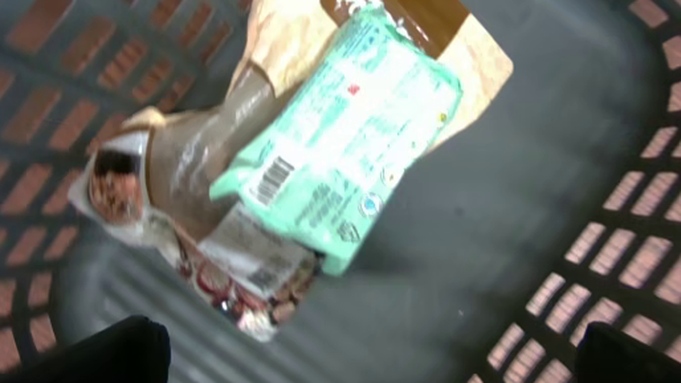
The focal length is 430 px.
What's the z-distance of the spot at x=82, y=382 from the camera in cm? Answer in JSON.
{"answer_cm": 7.5}
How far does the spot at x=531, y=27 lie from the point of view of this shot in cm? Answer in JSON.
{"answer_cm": 25.5}
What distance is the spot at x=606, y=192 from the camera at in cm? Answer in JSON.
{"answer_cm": 24.0}
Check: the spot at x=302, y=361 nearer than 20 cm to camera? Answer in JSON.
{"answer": false}
